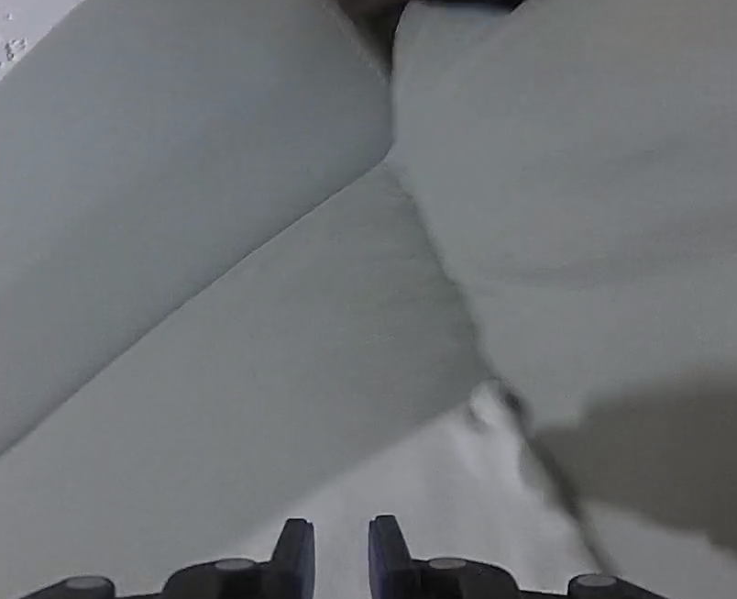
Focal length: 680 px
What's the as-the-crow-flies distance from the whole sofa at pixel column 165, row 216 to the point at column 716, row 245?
Roughly 40.9 centimeters in a straight line.
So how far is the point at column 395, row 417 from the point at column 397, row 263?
10.6 centimeters
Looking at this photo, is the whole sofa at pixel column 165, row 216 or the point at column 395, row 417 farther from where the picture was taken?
That would be the whole sofa at pixel column 165, row 216.
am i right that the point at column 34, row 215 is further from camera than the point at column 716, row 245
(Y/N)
Y.
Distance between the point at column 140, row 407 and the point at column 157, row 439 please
~4.8 centimeters
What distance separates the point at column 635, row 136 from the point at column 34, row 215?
Roughly 45.8 centimeters.
